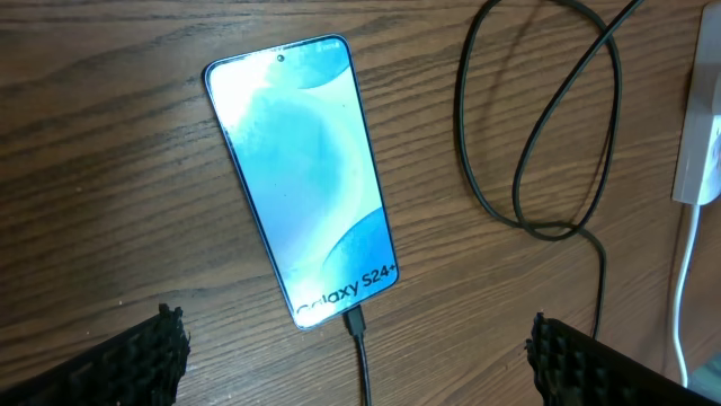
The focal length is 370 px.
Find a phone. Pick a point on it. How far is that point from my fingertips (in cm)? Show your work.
Where the fingertips would meet: at (357, 333), depth ≈ 9.5 cm
Phone: at (284, 94), depth ≈ 18.3 cm
Forward = object depth - fingertip depth = 18.3 - 9.5 = 8.8 cm
Right of the fingertips ≈ -3.8 cm
Down from the fingertips ≈ -8.8 cm
Straight-line distance = √(forward² + right² + down²) = √(8.8² + (-3.8)² + (-8.8)²) = 13.0 cm
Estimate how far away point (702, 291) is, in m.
0.525
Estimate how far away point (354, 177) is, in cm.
21.3
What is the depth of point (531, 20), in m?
0.257
